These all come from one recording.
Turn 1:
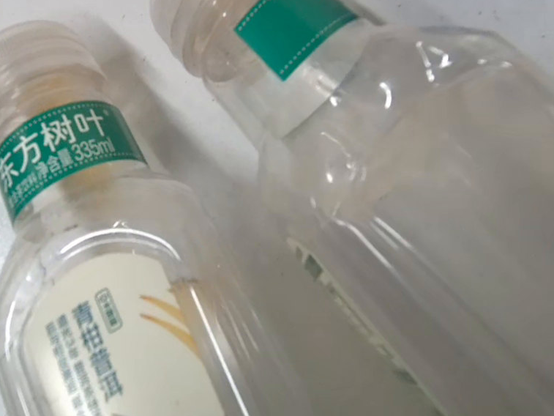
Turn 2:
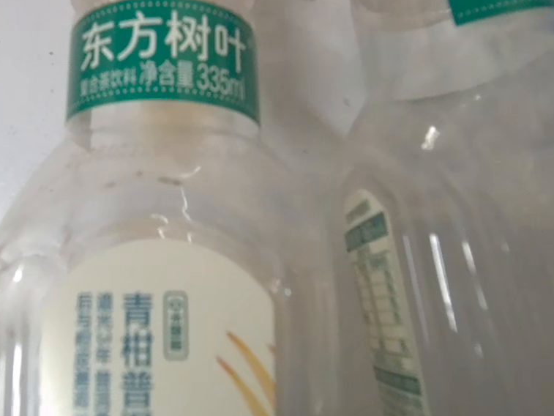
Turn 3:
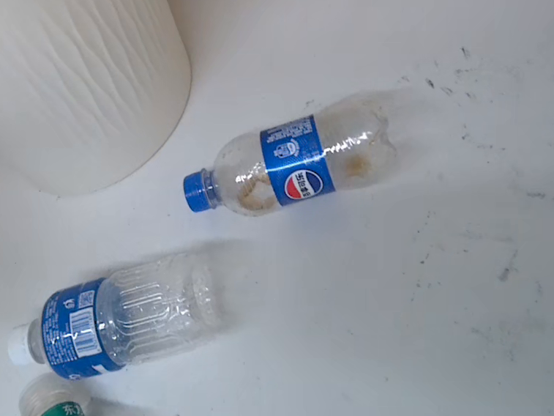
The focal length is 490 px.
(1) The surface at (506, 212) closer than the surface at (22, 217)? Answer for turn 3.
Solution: Yes
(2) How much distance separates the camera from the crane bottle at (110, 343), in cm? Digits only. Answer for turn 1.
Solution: 9.2
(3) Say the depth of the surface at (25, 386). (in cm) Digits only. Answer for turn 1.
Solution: 9.4
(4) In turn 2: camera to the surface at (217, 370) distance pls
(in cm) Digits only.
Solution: 7.1
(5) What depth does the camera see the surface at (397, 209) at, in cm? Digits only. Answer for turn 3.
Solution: 39.0
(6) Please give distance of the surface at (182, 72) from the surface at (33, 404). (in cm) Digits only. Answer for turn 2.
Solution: 5.6
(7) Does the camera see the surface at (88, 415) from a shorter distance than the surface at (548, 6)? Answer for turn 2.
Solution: Yes
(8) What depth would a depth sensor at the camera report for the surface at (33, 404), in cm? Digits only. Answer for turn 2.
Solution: 6.6
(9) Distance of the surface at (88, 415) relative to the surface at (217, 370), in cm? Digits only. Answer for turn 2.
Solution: 1.9
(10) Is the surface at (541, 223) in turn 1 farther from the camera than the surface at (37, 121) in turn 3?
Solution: No
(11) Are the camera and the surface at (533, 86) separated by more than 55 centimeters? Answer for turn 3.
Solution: No
